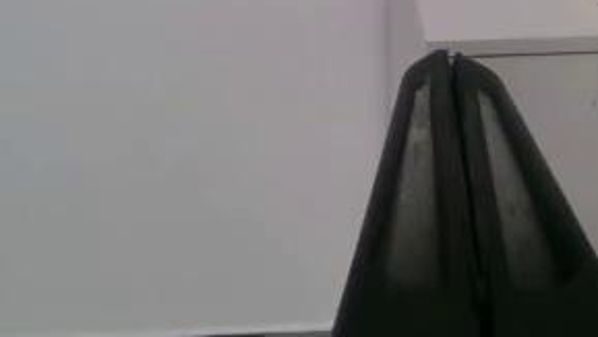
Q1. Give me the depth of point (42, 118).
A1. around 634 millimetres

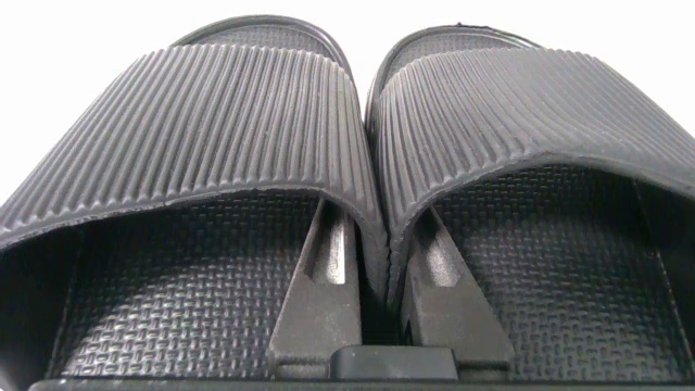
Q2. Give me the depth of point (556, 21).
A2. around 342 millimetres

